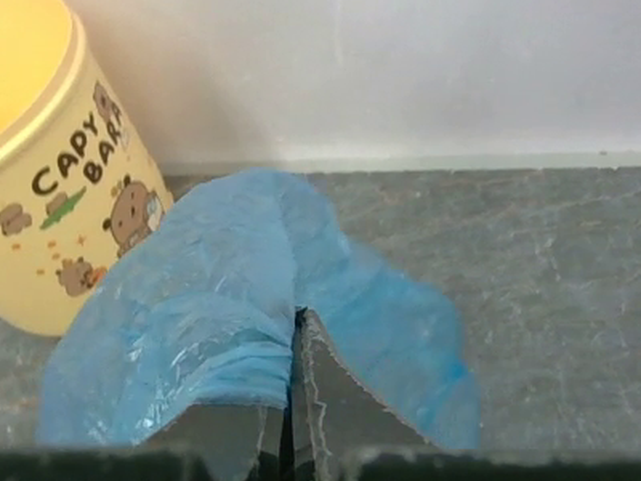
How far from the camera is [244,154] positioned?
75.3 centimetres

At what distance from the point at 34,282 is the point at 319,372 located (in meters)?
0.524

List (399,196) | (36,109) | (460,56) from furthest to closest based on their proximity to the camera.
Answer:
1. (399,196)
2. (460,56)
3. (36,109)

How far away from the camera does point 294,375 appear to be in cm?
10.5

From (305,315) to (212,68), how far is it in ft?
1.863

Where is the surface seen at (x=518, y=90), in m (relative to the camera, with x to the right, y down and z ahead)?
(0.173, -0.132, 0.616)

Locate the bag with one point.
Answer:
(215,300)

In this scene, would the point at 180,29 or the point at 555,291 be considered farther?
the point at 180,29

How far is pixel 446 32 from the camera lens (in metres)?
0.583

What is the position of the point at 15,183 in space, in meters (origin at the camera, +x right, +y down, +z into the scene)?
(-0.220, -0.041, 0.491)

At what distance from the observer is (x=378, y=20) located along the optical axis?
58.6 centimetres

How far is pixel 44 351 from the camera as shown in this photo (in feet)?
2.163

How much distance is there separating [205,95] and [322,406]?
639 mm

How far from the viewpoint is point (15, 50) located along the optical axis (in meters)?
0.612

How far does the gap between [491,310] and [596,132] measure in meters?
0.200

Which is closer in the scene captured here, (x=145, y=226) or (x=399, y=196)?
(x=145, y=226)

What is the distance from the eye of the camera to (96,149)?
54.4 cm

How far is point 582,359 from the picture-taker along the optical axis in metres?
0.527
